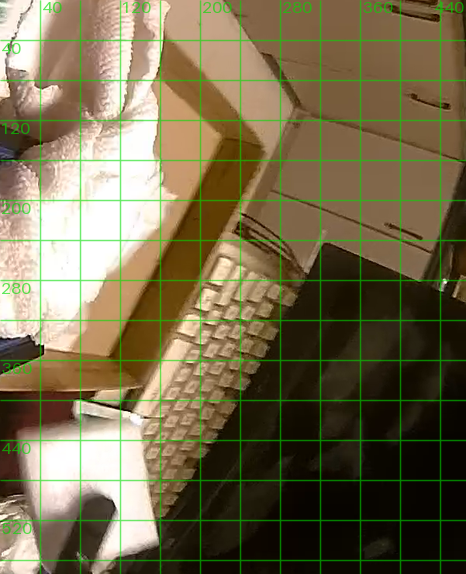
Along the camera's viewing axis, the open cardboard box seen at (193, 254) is 35.6 cm out.
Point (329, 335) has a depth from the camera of 45.3 cm.
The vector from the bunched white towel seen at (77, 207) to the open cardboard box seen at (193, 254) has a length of 25.1 cm.
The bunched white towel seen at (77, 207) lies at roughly 10.5 cm from the camera.
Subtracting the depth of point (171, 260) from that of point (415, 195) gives 126.8 cm.
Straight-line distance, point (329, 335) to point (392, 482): 15.3 cm.
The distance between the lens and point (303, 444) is 44.2 cm.
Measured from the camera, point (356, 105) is 159.7 cm away.
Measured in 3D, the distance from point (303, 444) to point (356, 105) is 144.9 cm.
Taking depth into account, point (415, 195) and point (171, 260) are 148.6 cm apart.
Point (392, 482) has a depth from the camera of 39.2 cm.
